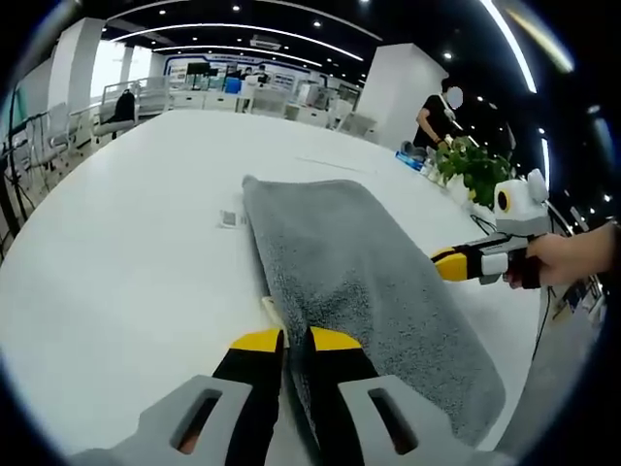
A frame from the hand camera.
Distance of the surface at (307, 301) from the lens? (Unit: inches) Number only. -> 5.0
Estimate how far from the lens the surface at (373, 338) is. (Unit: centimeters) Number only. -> 11.6
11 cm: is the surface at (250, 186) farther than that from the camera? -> yep
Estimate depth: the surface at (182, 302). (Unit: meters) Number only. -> 0.120
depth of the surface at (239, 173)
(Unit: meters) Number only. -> 0.289
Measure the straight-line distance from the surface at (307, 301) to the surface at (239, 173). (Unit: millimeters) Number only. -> 233
